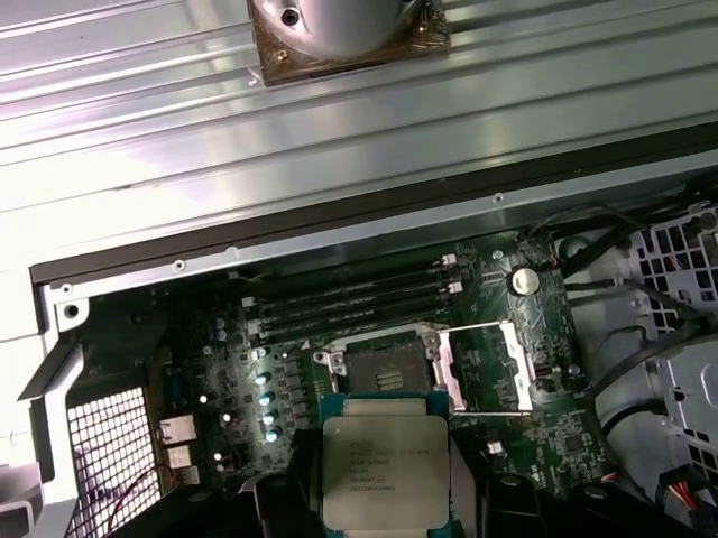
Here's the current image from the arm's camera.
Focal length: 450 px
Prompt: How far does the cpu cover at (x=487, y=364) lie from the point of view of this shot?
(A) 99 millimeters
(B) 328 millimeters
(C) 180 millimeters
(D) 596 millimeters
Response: (B)

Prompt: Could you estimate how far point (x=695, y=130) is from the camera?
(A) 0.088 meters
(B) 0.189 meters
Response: (B)

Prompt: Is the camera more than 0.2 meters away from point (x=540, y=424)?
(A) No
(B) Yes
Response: (B)

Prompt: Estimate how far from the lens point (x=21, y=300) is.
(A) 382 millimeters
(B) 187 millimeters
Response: (B)

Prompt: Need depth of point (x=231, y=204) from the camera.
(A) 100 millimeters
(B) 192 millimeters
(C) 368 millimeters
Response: (C)

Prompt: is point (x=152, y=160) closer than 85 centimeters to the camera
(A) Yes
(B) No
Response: (A)

